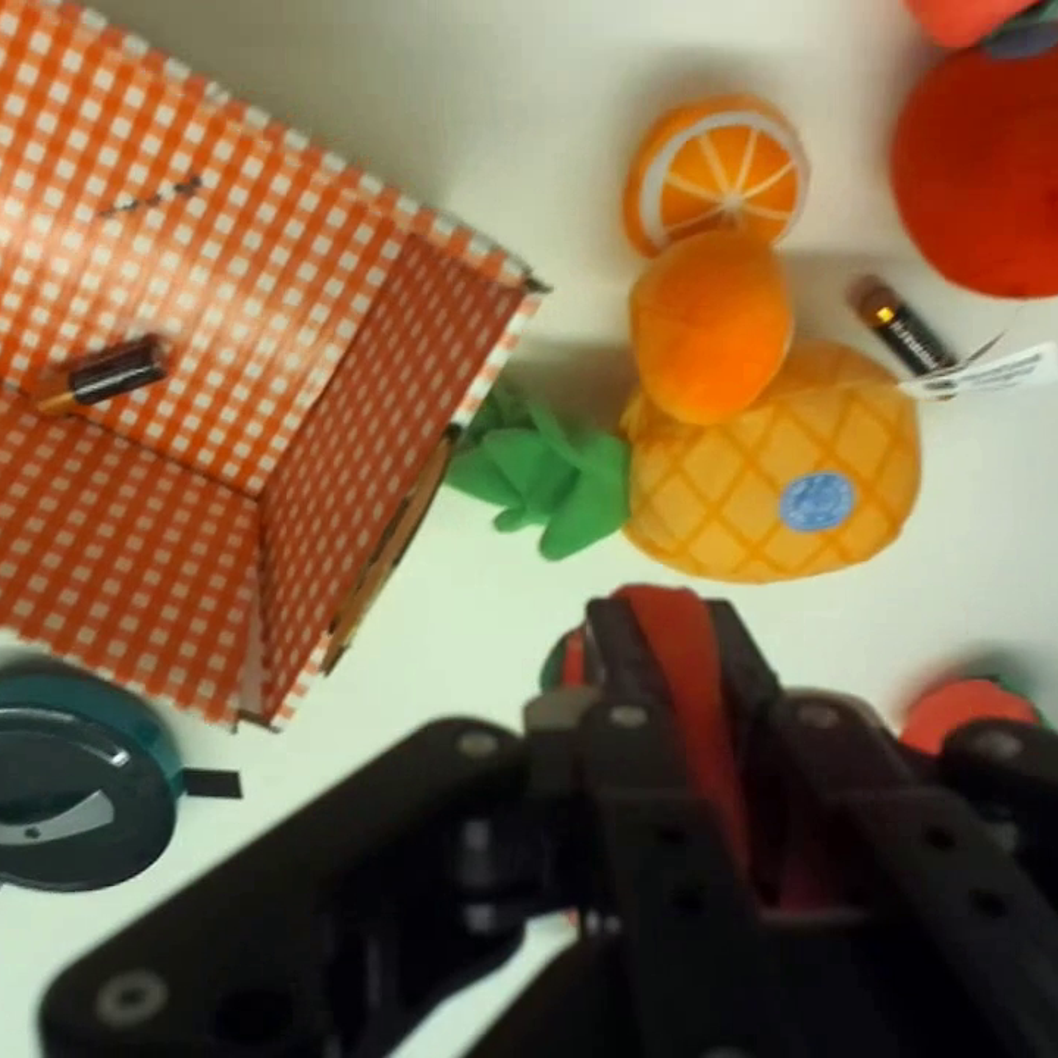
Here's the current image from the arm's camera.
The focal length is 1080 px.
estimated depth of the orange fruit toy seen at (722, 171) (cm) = 32.5
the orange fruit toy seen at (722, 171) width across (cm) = 3.8
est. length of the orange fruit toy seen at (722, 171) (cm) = 5.3
